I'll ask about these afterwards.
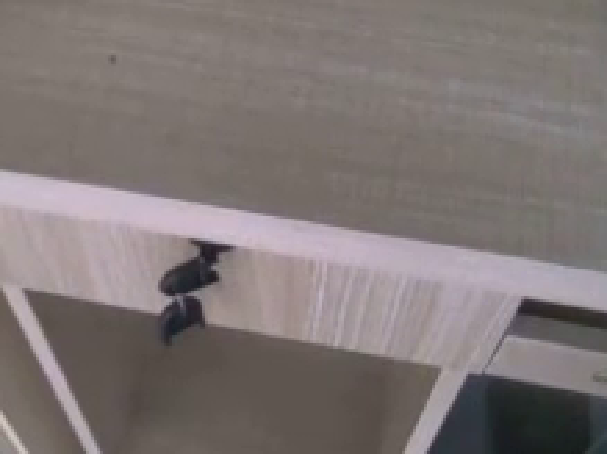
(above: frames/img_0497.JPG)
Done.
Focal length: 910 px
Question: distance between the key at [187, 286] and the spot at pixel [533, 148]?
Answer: about 6.4 in

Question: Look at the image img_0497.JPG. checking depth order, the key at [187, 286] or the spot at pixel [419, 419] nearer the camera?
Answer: the key at [187, 286]

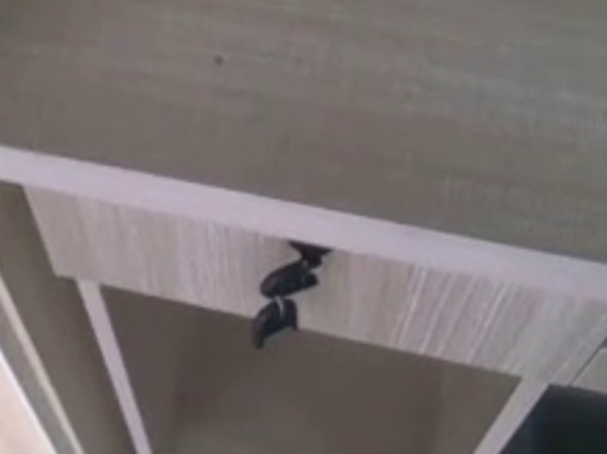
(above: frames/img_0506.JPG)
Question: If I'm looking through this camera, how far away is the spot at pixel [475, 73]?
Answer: about 16.4 in

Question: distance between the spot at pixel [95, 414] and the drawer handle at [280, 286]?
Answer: about 16.3 in

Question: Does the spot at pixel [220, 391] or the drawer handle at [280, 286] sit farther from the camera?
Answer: the spot at pixel [220, 391]

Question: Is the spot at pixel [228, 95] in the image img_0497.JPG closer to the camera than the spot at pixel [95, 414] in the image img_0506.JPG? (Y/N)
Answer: Y

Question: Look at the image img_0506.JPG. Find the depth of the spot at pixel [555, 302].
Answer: about 16.8 in

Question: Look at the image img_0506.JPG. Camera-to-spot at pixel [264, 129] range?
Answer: about 15.4 in

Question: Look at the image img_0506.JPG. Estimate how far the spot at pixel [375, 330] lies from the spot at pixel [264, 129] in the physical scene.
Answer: about 5.7 in

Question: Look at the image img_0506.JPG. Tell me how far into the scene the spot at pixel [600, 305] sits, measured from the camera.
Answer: about 16.6 in

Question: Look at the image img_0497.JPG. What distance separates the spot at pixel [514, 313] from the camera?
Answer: about 17.2 in

